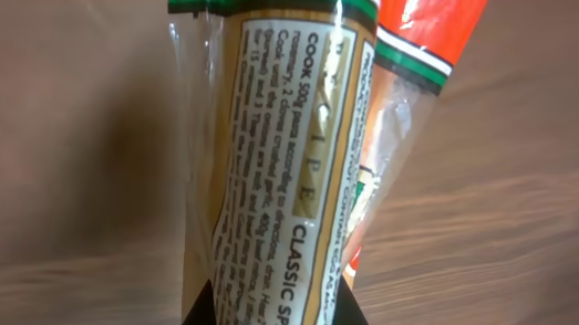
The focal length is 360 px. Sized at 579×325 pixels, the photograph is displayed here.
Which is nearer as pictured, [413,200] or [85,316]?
[85,316]

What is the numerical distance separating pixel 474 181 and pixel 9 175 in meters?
0.47

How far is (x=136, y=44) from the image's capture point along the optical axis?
0.32 m

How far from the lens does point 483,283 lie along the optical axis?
42.8 cm

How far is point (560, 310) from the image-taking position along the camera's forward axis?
463 mm

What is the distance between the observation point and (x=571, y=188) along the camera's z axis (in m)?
0.47

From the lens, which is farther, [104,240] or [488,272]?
[488,272]

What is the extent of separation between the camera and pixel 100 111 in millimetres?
308

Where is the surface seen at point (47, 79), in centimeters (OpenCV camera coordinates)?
(-20.9, -7.2, 29.5)

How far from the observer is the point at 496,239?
433 millimetres

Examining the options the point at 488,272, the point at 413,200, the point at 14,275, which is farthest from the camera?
the point at 488,272

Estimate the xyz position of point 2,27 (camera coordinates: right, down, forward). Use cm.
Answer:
(-24.1, -11.4, 28.6)

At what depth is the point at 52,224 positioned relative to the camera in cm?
29.7

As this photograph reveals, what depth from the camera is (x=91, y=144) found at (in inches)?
12.03

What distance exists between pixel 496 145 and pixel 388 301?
0.22 meters

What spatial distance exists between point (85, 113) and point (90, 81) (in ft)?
0.09

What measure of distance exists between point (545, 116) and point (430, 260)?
0.23 meters

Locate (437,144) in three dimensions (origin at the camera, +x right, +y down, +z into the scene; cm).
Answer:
(16.3, -2.0, 40.9)

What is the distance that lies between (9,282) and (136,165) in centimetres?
14.5

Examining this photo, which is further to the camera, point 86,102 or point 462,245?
point 462,245

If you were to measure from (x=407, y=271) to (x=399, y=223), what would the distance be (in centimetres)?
5.4

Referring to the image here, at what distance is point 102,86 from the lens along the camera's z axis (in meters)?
0.31

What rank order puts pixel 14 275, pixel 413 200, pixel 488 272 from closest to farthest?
pixel 14 275
pixel 413 200
pixel 488 272
